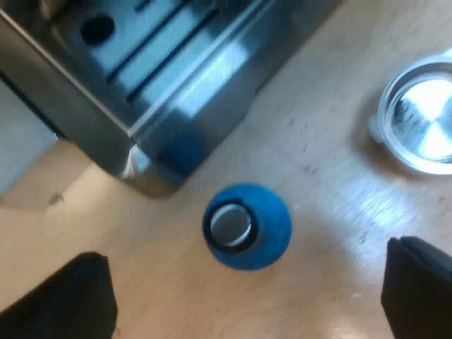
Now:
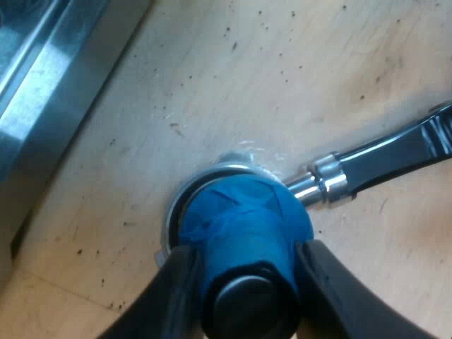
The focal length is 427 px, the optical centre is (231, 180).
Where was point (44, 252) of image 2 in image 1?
[270, 112]
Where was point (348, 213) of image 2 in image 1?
out of view
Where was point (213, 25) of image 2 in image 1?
out of view
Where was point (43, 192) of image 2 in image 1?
[281, 66]
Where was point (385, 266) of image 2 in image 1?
out of view
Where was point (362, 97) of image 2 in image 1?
out of view
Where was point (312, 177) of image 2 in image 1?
out of view
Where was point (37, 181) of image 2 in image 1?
[289, 47]
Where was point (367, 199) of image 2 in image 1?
out of view
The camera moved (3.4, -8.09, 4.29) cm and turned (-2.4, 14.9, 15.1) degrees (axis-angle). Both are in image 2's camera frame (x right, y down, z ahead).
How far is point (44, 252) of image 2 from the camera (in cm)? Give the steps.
Same point in image 1: (270, 112)
Lens distortion: small
Corrected for the turn = (270, 112) rotated by (2.4, -14.9, -15.1) degrees = (137, 99)
Parallax in y = 99 - 252 = -153 px
Pixels from centre = 99 - 180 = -81 px
Depth = (focal length · move down - pixels from centre · move ahead) / parallax = (427 · (-8.09) - (-81) · 4.29) / (-153) = (-3454.43 - (-347.49)) / (-153) = -3106.94 / (-153) = 20.3 cm
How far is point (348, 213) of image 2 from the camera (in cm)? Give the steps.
Same point in image 1: out of view, so can't triangulate
Depth by eye ≈ 22.2 cm
